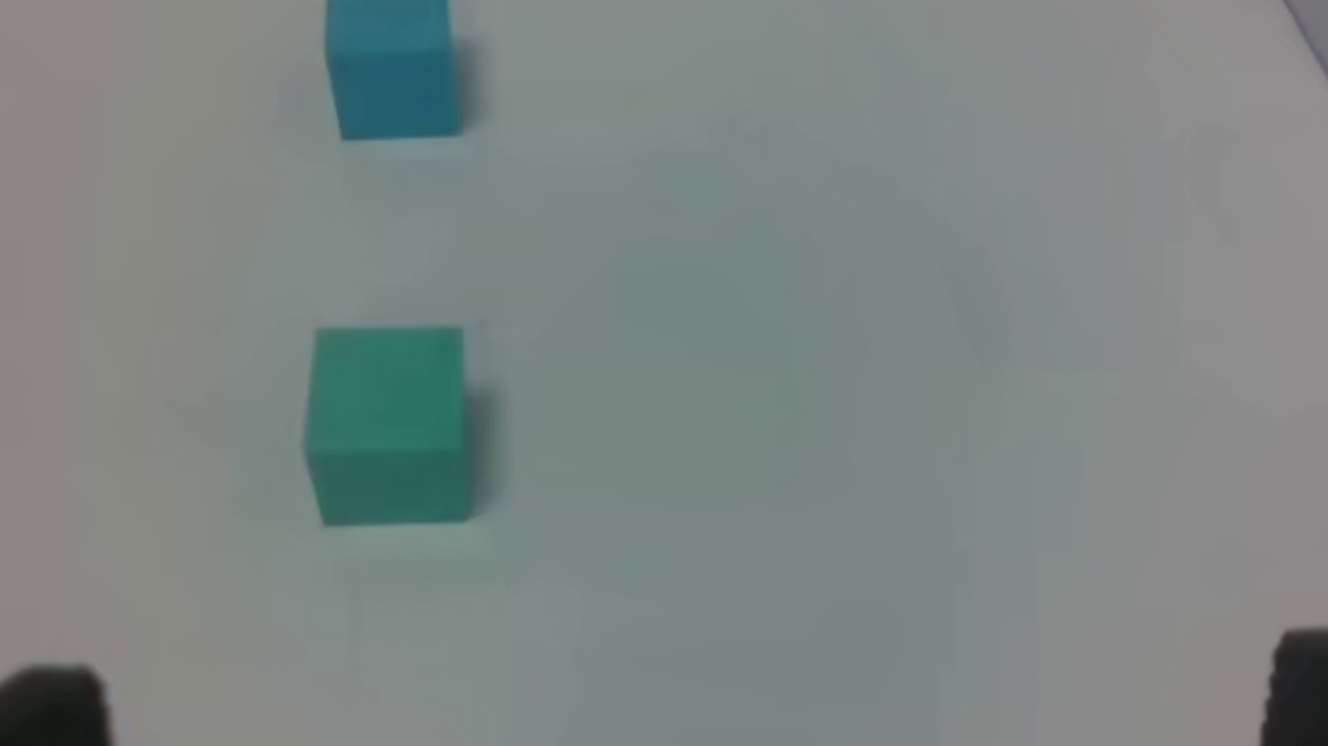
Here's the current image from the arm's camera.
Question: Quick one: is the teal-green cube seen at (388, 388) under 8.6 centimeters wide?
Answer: Yep.

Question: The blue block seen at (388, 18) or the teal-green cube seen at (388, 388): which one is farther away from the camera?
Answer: The blue block.

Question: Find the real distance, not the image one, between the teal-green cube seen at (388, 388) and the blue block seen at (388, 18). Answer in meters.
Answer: About 0.151 meters.

